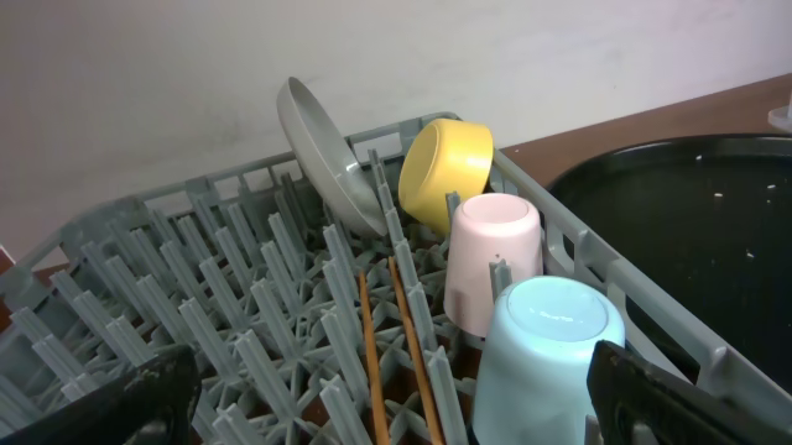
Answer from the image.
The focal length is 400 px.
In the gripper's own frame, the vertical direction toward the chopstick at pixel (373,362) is down.
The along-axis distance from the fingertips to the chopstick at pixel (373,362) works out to 14.4 centimeters.
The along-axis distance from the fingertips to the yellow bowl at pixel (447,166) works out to 26.9 centimeters.
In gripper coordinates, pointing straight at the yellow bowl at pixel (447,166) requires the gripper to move down.
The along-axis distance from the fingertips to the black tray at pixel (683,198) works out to 30.6 centimeters.
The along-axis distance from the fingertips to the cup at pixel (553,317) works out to 7.3 centimeters.
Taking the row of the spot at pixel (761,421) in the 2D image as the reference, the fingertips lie above it.
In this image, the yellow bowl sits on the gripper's right.
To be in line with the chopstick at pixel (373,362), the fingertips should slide 1.7 centimeters left.
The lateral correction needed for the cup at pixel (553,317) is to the right.
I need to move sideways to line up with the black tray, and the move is 29.3 centimeters right.
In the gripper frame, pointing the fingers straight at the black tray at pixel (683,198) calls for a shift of 29.3 centimeters right and 8.4 centimeters down.
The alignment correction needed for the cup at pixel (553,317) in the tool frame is 7.2 centimeters right and 4.5 centimeters down.
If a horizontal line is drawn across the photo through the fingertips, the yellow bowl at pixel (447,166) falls above it.
